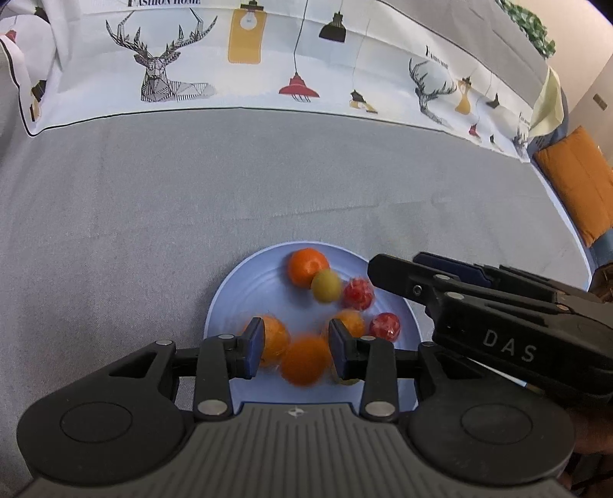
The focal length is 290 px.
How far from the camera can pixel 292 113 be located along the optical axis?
42.7cm

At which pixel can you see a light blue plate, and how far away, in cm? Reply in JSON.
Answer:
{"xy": [245, 291], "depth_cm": 24.2}

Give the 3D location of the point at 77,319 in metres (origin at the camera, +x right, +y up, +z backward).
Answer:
(-0.187, -0.054, -0.184)

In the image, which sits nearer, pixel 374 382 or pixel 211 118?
pixel 374 382

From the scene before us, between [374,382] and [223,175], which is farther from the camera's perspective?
[223,175]

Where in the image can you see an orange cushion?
(579, 192)

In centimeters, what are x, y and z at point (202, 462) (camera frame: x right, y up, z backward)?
(-1.9, -4.0, -4.2)

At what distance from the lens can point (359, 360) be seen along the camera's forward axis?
0.304 ft

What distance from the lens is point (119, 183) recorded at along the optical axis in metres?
0.263

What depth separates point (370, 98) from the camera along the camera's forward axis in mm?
537

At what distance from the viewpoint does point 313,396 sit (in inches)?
8.63

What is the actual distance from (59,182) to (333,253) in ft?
1.064

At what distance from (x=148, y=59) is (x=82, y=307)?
16.20 inches

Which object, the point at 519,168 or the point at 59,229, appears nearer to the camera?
the point at 59,229

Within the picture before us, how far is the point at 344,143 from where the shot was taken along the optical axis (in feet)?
1.393

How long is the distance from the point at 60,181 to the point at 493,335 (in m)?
0.395

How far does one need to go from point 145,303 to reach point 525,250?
2.214ft

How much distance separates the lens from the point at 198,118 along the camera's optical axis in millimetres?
355

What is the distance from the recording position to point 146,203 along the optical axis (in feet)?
0.867
